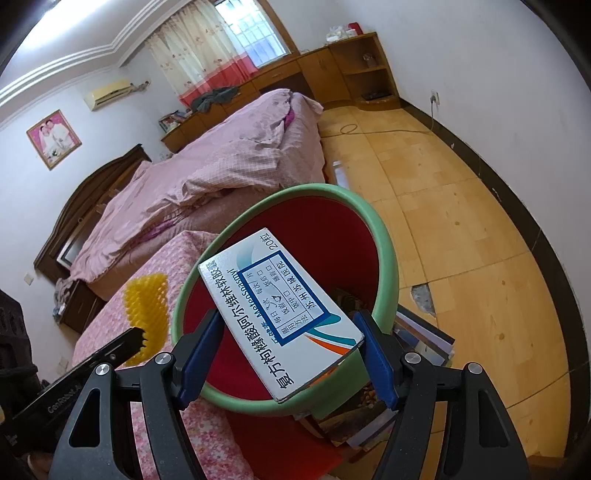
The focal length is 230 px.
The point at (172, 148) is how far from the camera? approx. 2920 mm
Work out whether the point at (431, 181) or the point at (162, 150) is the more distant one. the point at (162, 150)
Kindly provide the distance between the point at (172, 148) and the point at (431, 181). approx. 3435 mm
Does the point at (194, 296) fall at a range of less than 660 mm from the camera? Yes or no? yes
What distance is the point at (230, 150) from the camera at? approx. 682 mm
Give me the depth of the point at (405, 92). approx. 1357 mm
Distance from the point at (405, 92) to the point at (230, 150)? approx. 1658 mm
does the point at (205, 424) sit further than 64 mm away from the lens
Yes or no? yes
